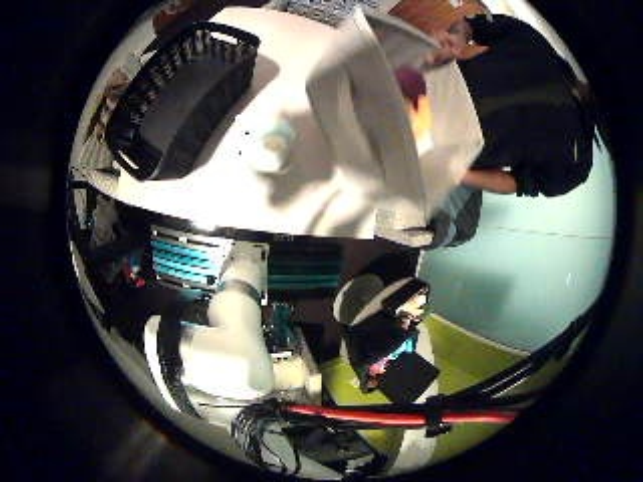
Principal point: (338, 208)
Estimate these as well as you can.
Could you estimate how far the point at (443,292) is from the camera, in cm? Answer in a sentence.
The point at (443,292) has a depth from the camera of 156 cm.
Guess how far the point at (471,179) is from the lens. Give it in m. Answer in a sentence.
The camera sees the point at (471,179) at a depth of 0.89 m.
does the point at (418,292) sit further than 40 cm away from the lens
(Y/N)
Y
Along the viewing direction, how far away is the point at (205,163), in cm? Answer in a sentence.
From where the picture was taken, the point at (205,163) is about 26 cm away.
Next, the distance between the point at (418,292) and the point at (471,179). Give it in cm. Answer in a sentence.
The point at (471,179) lies at a distance from the point at (418,292) of about 91 cm.
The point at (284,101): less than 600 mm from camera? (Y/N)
Y
